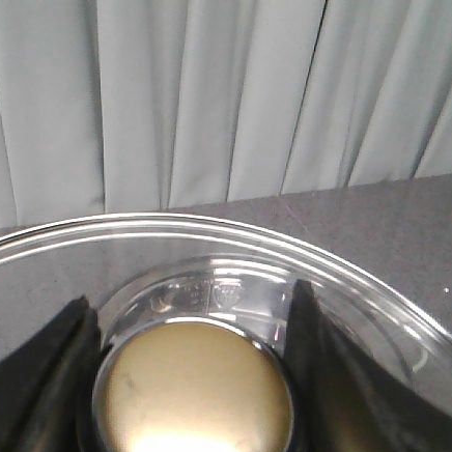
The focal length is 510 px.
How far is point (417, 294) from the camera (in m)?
0.638
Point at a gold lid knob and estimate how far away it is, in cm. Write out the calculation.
Position in the image: (194, 401)
Opposite edges: (97, 420), (288, 391)
Size in pixels = √((288 - 97)² + (420 - 391)²) = 193 px
Physical size ≈ 3.7 cm
Distance from the camera = focal length × physical size / size in pixels = 510 × 3.7 / 193 = 9.8 cm
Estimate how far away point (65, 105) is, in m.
0.611
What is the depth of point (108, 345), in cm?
10.7
